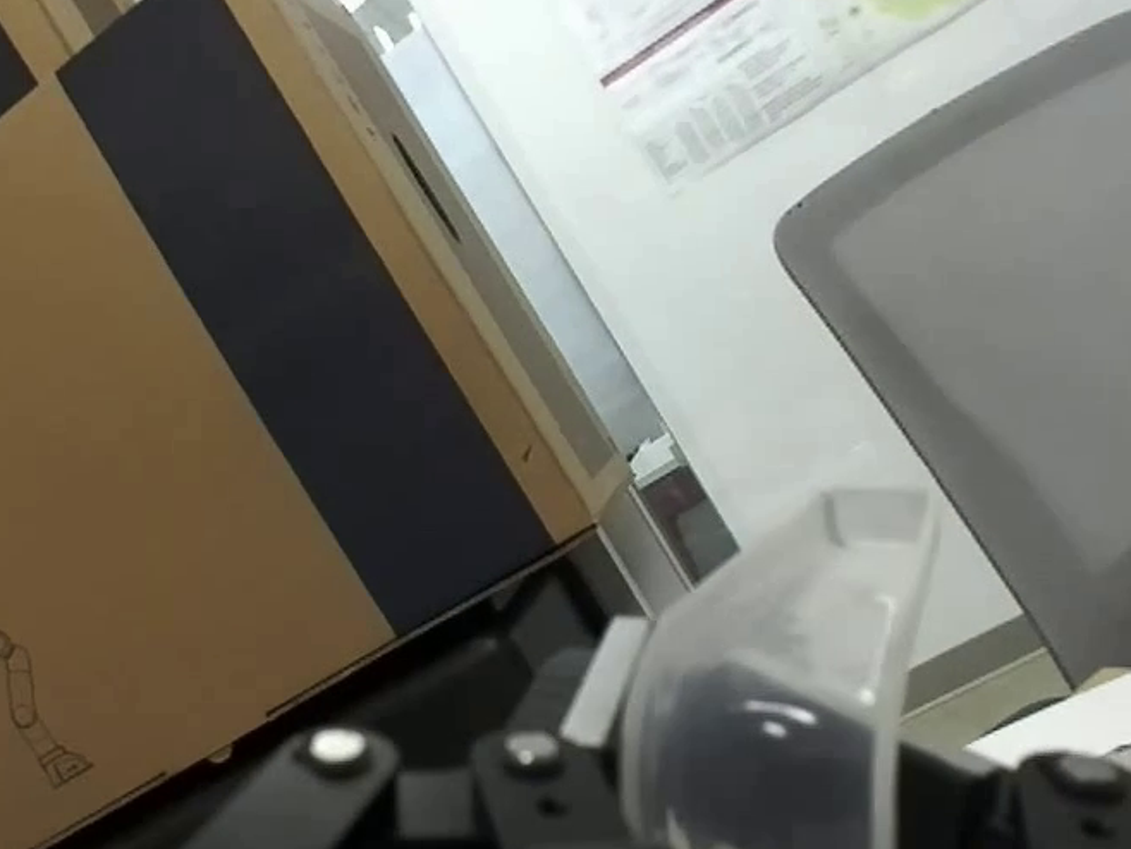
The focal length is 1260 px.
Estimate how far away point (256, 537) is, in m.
1.06
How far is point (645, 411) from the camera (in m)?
3.61
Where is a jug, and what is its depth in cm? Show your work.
Pixel: (774, 793)
Endpoints: (624, 710), (899, 739)
Size in pixels = √((899 - 624)² + (739 - 710)²) = 277 px
Physical size ≈ 3.0 cm
Depth = focal length · physical size / size in pixels = 1260 · 3.0 / 277 = 13.6 cm
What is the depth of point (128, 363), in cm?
105.9
